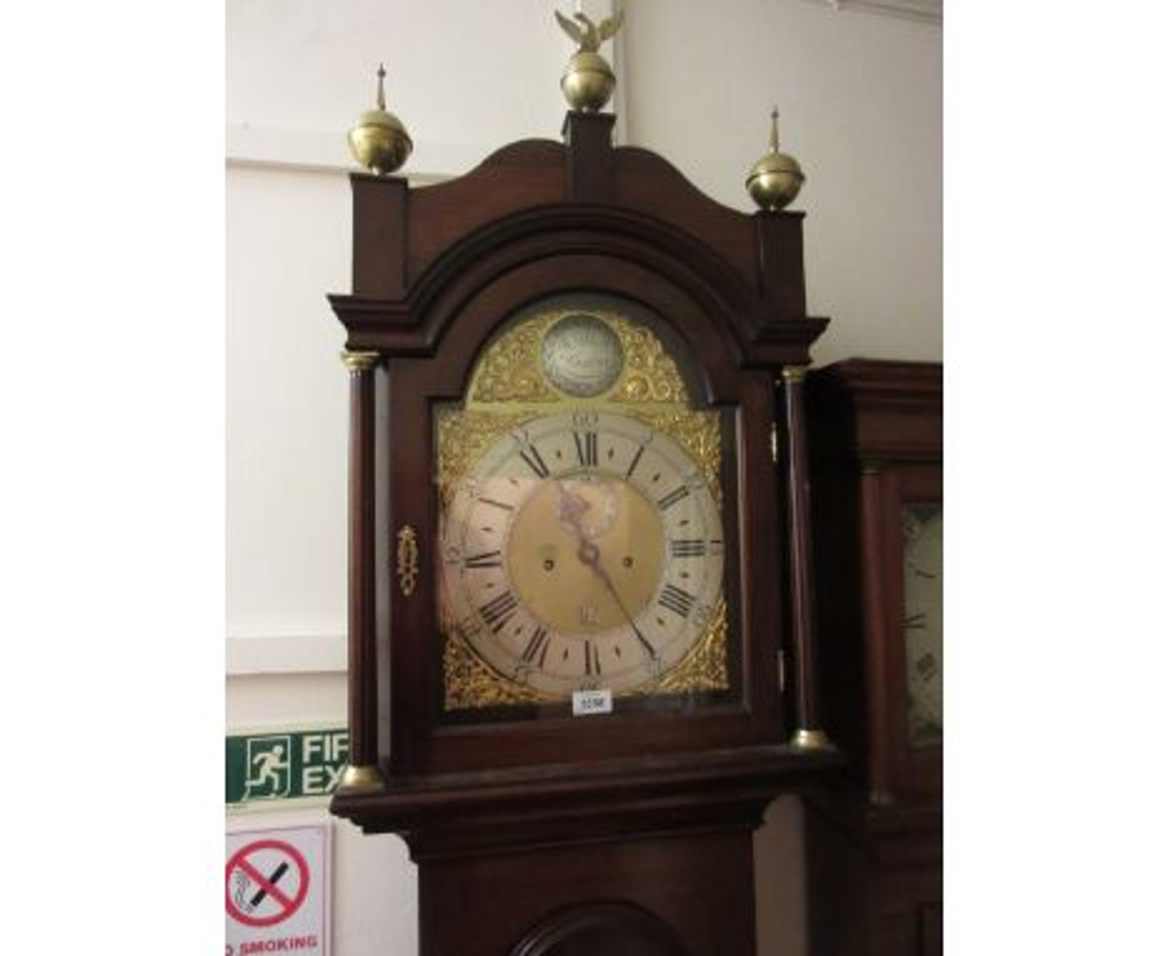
**Question:** From where this photo was taken, how far away is the minute hand seen at (604, 576)? Tell me briefly.
**Answer:** Somewhere near 966 mm.

**Question:** What depth does the camera see the spot at pixel (469, 18) at? Tell me briefly.
**Answer:** About 1313 mm from the camera.

**Question:** Using depth, how far is the minute hand seen at (604, 576) from the clock column seen at (364, 576)? Tell me briefly.
**Answer:** About 252 mm apart.

**Question:** In this picture, how far from the camera is the spot at pixel (611, 754)? Answer in a sentence.
**Answer:** I'd say 942 mm.

**Question:** Measure the straight-line distance from the brass ball finial seen at (381, 136) to the spot at pixel (424, 509). Answer in a sentence.
**Answer:** It's about 384 mm.

**Question:** Tell me how far into the scene the clock column seen at (364, 576) sits, measured from the camera. Tell me briefly.
**Answer:** Roughly 902 mm.

**Question:** How far does the spot at pixel (616, 696) sit from the spot at pixel (469, 18)? Tell me briefly.
**Answer:** About 996 mm.

**Question:** How far away from the viewer does the brass ball finial seen at (381, 136) sit? Tell me briefly.
**Answer:** Roughly 916 mm.

